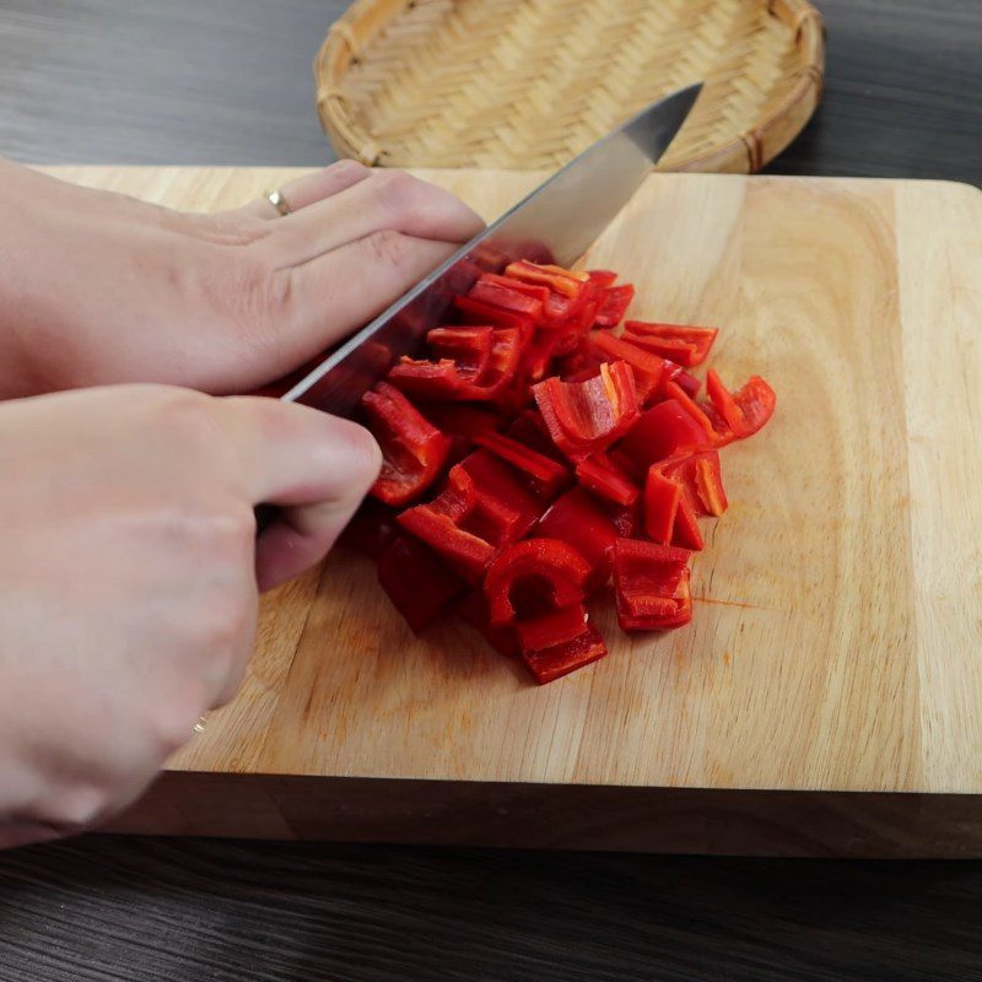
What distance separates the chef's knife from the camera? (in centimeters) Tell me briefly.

57.6cm.

